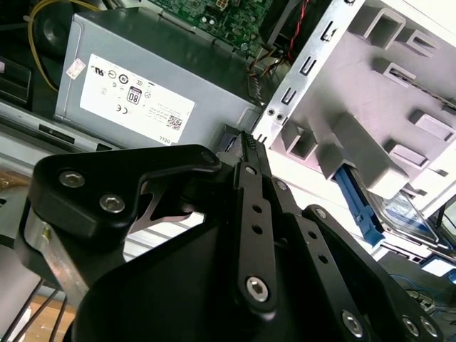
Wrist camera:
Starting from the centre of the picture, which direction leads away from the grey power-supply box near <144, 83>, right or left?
Right

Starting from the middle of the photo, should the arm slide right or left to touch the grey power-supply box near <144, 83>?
Left

